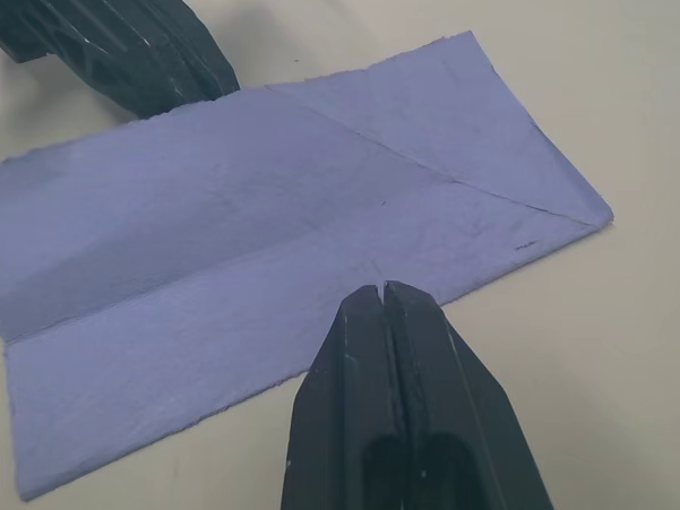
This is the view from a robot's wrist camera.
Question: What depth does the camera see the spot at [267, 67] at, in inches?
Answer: 5.7 inches.

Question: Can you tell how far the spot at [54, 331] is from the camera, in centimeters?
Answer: 9.8 centimeters.

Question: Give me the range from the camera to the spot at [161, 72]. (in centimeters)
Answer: 12.0 centimeters.

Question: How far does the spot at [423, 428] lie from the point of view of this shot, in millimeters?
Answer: 58 millimeters.

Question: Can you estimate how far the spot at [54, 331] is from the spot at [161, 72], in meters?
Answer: 0.072 meters.

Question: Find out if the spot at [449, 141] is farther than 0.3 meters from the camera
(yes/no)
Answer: No.

